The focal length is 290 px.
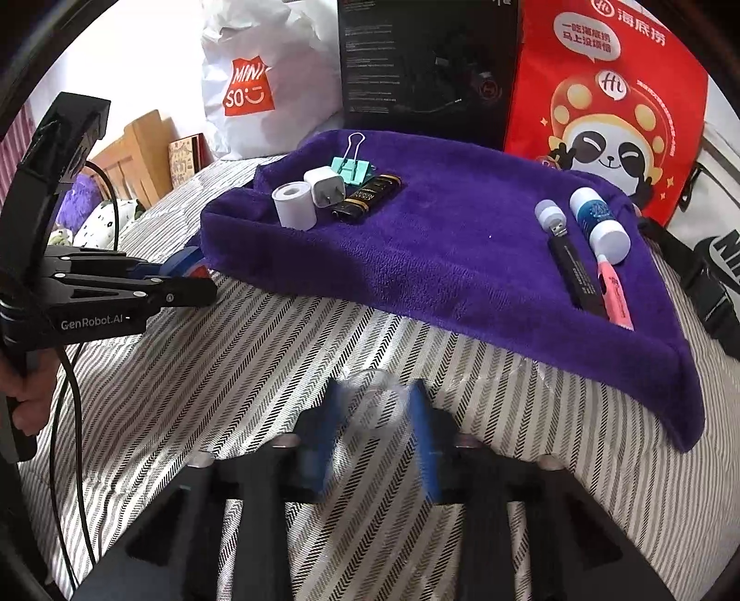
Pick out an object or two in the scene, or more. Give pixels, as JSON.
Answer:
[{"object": "small clear plastic cup", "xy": [373, 405]}]

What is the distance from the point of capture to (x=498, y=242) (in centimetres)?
18.7

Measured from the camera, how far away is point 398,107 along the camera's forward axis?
277 mm

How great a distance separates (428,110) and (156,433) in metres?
0.386

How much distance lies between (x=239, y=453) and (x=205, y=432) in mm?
23

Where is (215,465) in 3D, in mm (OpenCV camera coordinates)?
(-46, 43, 63)

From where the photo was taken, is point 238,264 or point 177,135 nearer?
point 238,264

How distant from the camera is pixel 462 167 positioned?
252 mm

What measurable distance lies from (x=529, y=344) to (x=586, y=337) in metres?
0.030

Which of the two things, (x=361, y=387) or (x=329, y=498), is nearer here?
(x=329, y=498)

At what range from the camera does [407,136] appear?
0.259 metres

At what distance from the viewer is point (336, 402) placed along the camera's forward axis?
0.103 meters

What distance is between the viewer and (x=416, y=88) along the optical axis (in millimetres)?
250

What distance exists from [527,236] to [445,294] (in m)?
0.120

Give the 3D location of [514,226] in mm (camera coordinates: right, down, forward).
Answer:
(111, -71, 201)

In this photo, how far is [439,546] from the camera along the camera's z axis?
8.2cm

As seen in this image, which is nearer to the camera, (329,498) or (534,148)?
(329,498)

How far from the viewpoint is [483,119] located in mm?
248
